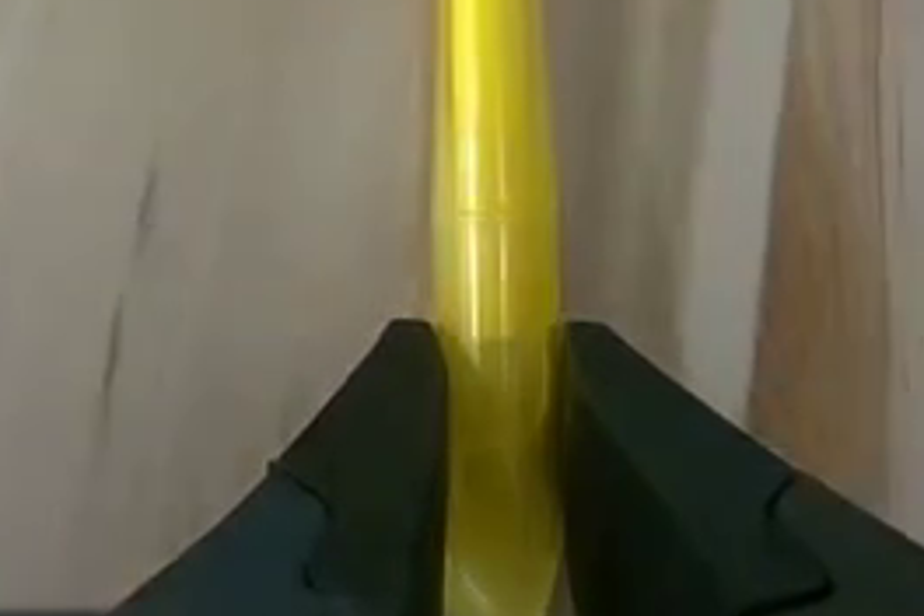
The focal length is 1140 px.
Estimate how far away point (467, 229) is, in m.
0.094
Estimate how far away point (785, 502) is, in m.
0.071
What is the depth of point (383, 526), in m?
0.067
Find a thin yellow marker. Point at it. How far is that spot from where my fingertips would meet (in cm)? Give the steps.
Where the fingertips would meet: at (515, 392), depth ~ 11.0 cm
Thin yellow marker: at (488, 183), depth ~ 9.4 cm
Ahead = object depth - fingertip depth = 9.4 - 11.0 = -1.6 cm
Right of the fingertips ~ -0.4 cm
Down from the fingertips ~ -2.0 cm
Distance = sqrt(ahead**2 + right**2 + down**2) = sqrt((-1.6)**2 + (-0.4)**2 + (-2.0)**2) = 2.6 cm
